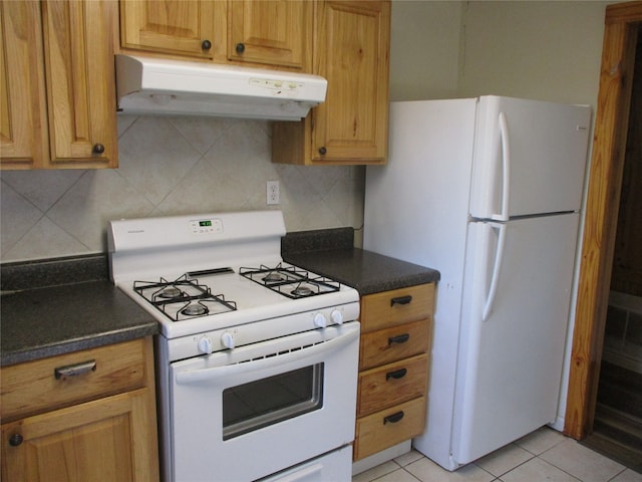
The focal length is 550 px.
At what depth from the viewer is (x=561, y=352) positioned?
2.70m

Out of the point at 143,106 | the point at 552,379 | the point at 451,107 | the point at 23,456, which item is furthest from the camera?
the point at 552,379

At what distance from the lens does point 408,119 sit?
95.1 inches

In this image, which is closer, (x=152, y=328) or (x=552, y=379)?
(x=152, y=328)

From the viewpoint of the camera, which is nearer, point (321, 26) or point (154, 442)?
point (154, 442)

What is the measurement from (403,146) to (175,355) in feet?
4.51

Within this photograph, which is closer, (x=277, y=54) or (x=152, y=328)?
(x=152, y=328)

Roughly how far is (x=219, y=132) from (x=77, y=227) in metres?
0.68

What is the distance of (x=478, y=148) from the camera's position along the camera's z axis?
7.02 feet

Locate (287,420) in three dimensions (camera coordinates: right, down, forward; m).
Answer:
(-0.12, 0.63, 1.93)

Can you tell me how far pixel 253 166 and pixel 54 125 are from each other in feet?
3.03

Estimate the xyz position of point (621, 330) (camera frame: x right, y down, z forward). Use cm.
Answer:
(203, 61, 371)

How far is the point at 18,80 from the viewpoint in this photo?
1.58 metres

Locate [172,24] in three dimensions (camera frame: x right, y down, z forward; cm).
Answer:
(-49, -71, 180)

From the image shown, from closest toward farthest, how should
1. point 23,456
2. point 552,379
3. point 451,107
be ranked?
point 23,456, point 451,107, point 552,379

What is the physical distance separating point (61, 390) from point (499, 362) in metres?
1.72

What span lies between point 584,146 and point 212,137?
1662 mm

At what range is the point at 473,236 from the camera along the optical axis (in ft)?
7.21

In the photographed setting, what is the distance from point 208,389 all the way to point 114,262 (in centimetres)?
65

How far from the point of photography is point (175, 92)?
1713 mm

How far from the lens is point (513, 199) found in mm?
2227

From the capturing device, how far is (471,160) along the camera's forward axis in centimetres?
217

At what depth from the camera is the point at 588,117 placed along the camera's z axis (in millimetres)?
2488
